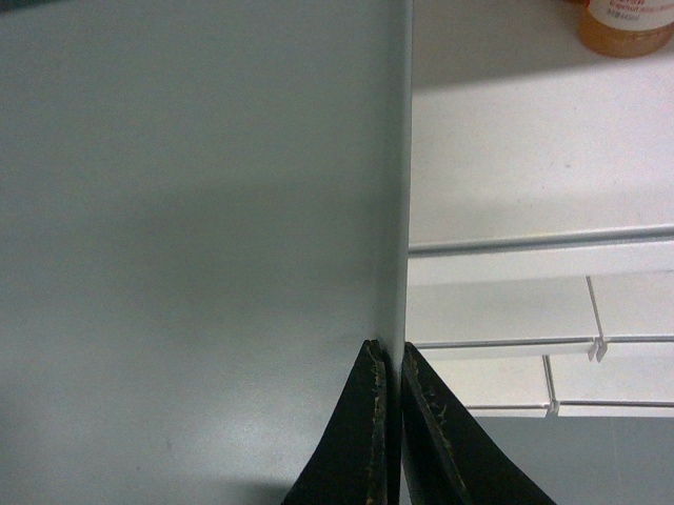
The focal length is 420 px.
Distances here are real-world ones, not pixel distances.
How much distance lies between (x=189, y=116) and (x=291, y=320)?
0.078m

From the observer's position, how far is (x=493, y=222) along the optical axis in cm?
25.8

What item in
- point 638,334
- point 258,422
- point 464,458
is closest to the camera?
point 464,458

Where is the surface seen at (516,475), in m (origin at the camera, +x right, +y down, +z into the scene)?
(0.026, 0.032, 0.063)

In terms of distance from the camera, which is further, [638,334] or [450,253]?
[638,334]

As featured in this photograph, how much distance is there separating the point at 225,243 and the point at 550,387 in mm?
756

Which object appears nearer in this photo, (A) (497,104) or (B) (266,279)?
(B) (266,279)

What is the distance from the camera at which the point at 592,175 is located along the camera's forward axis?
0.836ft

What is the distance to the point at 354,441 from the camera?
68mm

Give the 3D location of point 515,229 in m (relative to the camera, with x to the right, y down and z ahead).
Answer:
(0.103, -0.019, 0.255)

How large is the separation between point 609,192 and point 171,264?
0.802 feet

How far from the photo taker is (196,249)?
12.6 cm

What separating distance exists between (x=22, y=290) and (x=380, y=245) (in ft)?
0.396

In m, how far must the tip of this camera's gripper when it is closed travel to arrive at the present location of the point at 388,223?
0.034

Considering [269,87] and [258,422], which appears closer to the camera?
[258,422]

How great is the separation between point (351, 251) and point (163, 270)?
57 millimetres

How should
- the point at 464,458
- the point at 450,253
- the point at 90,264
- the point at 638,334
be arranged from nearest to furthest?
the point at 464,458
the point at 90,264
the point at 450,253
the point at 638,334

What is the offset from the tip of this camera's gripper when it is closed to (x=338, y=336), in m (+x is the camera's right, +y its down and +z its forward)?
(-0.011, -0.004, 0.009)

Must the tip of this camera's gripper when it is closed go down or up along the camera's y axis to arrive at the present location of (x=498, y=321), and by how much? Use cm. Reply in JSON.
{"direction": "down", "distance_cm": 5.7}

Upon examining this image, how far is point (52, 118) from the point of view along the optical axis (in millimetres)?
155

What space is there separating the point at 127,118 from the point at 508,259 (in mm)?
216

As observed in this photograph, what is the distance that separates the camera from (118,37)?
0.158m

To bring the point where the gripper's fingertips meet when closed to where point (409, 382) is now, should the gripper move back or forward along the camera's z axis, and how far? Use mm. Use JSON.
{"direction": "back", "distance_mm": 21}

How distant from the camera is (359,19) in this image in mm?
134

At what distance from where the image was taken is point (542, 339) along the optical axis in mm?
545

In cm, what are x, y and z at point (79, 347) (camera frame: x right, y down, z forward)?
(-8.1, 2.6, 12.8)

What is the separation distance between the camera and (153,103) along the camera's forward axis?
14.3 centimetres
